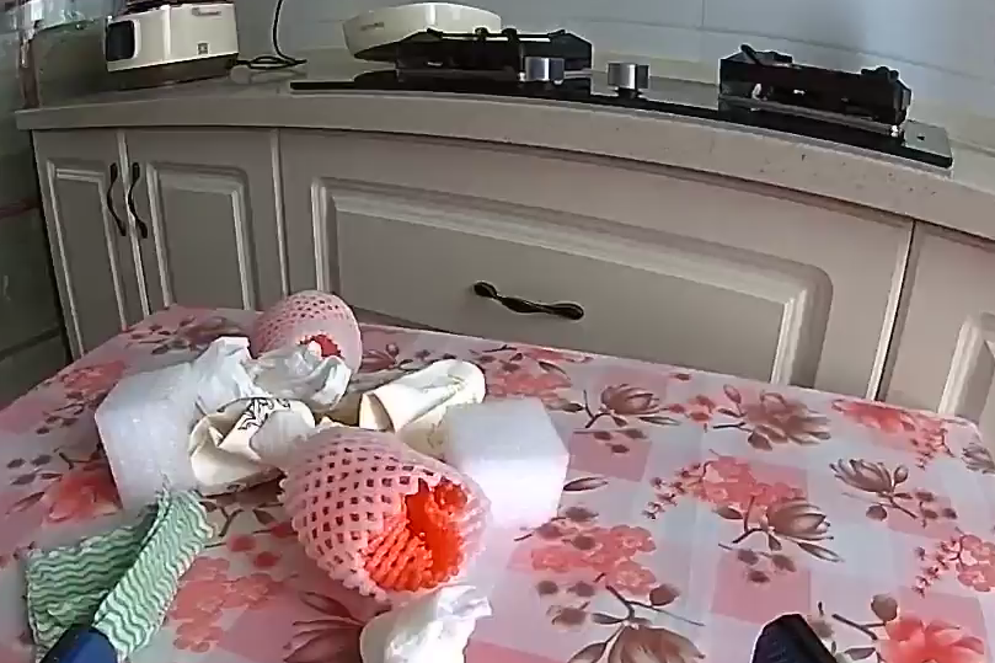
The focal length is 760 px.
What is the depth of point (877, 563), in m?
0.397
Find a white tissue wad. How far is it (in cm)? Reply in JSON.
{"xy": [416, 647], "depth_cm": 30.9}
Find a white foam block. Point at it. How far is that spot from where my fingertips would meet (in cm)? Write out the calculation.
Where the fingertips would meet: pixel (446, 627), depth ≈ 12.9 cm
White foam block: pixel (504, 447), depth ≈ 42.6 cm
Ahead = object depth − fingertip depth = 42.6 − 12.9 = 29.7 cm
Right of the fingertips ≈ 3.5 cm
Down from the fingertips ≈ -2.0 cm
Total distance = √(ahead² + right² + down²) = √(29.7² + 3.5² + (-2.0)²) = 30.0 cm
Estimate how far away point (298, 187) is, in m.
0.919
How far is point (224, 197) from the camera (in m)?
1.015
